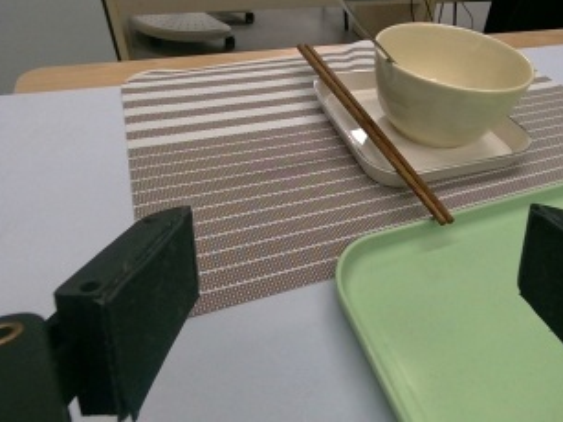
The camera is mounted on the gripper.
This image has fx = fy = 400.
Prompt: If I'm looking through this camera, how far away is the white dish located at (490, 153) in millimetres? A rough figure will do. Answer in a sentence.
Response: The depth of the white dish located at (490, 153) is 320 millimeters.

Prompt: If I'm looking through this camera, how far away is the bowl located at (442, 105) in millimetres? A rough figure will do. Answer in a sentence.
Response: The depth of the bowl located at (442, 105) is 269 millimeters.

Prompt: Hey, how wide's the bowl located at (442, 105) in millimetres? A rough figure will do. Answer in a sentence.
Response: The bowl located at (442, 105) measures 103 millimeters across.

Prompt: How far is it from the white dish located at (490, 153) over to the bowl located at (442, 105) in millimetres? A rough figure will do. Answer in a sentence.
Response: The estimated distance from the bowl located at (442, 105) to the white dish located at (490, 153) is 80 millimeters.

